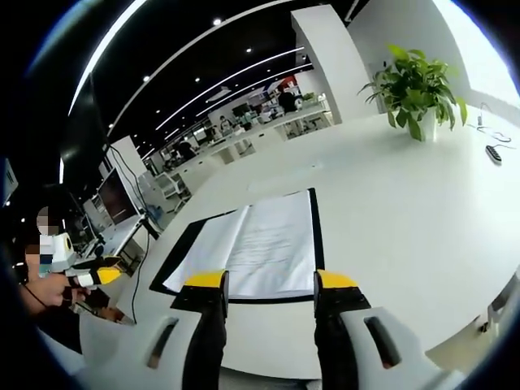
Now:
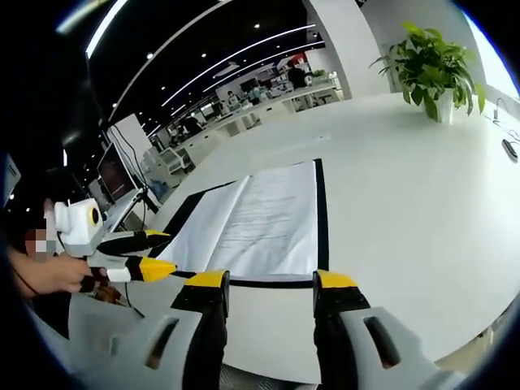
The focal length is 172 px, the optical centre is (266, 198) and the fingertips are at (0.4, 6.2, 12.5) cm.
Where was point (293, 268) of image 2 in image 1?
[295, 286]
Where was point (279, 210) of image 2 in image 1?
[280, 237]
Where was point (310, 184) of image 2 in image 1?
[306, 212]
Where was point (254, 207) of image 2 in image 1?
[257, 235]
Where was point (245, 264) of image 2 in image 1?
[253, 285]
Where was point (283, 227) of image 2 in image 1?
[284, 251]
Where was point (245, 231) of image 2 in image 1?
[250, 256]
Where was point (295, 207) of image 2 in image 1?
[294, 234]
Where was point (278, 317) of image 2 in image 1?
[284, 327]
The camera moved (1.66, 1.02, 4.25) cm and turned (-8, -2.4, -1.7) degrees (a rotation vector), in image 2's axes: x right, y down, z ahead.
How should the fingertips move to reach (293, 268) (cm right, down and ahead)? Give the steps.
Match in image 1: (295, 286)
Lens distortion: small
Without the rotation = (295, 286) rotated by (8, 2.4, 1.7) degrees = (298, 259)
Shift in y = 259 - 268 = -9 px, too small to triangulate
Estimated depth: about 20.2 cm
Right of the camera: about 3.4 cm
Down from the camera: about 8.9 cm
From the fingertips = (right, down, depth) - fingertips = (3.4, 8.9, 20.2) - (0.4, 6.2, 12.5) = (3.0, 2.7, 7.7) cm
Is that point where the fingertips would close? no
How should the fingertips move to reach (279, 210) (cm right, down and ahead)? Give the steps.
Match in image 1: (280, 237)
Lens distortion: small
Without the rotation = (280, 237) rotated by (8, 2.4, 1.7) degrees = (286, 213)
Shift in x = 286 - 279 = 7 px, too small to triangulate
Estimated depth: about 31.1 cm
Right of the camera = (x - centre x) * depth / focal length = (279 - 266) * 31.1 / 172 = 2.4 cm
Down from the camera = (y - centre y) * depth / focal length = (210 - 198) * 31.1 / 172 = 2.2 cm
From the fingertips = (right, down, depth) - fingertips = (2.4, 2.2, 31.1) - (0.4, 6.2, 12.5) = (2.0, -4.0, 18.6) cm
Is that point where the fingertips would close? no
